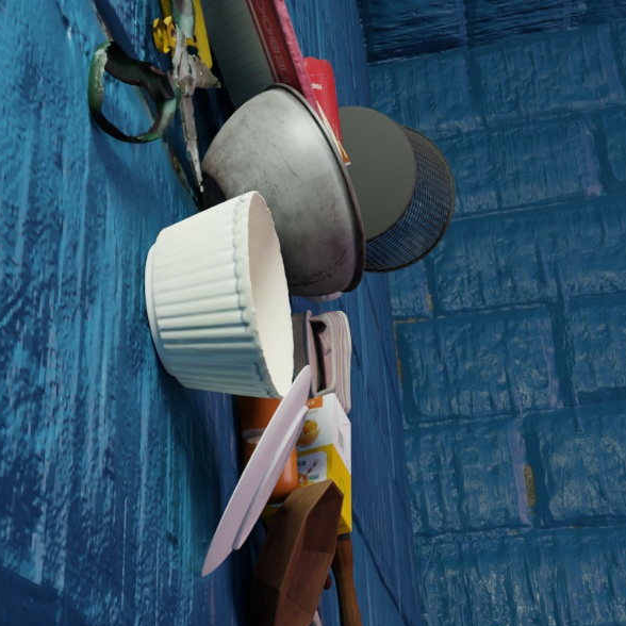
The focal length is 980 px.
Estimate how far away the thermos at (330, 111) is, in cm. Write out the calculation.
Edges: (321, 59), (328, 300)
True size across the view ≈ 24.5 cm
Apparent size = √((328 − 321)² + (300 − 59)²) = 241 px
Distance from the camera = focal length × true size / apparent size = 980 × 24.5 / 241 = 99.6 cm
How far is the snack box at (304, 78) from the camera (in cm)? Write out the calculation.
Edges: (265, 48), (347, 164)
True size across the view ≈ 11.8 cm
Apparent size = √((347 − 265)² + (164 − 48)²) = 142 px
Distance from the camera = focal length × true size / apparent size = 980 × 11.8 / 142 = 81.4 cm
